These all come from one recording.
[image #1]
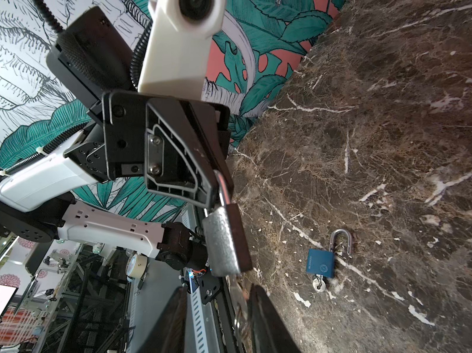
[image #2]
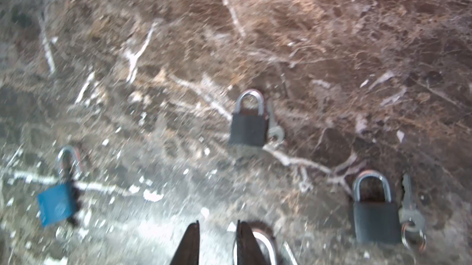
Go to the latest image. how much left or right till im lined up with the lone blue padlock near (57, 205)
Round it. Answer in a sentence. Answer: The left/right gap between the gripper fingers and the lone blue padlock near (57, 205) measures 17 centimeters to the left.
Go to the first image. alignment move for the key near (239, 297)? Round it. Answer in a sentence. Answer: The sideways and vertical offset from the gripper's axis to the key near (239, 297) is 5 centimeters to the right and 29 centimeters down.
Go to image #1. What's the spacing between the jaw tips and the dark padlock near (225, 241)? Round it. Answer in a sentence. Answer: The separation between the fingertips and the dark padlock near (225, 241) measures 3 centimeters.
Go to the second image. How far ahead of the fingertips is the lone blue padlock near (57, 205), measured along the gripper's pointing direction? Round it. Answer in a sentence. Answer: The forward distance from the fingertips along the approach axis to the lone blue padlock near (57, 205) is 9 centimeters.
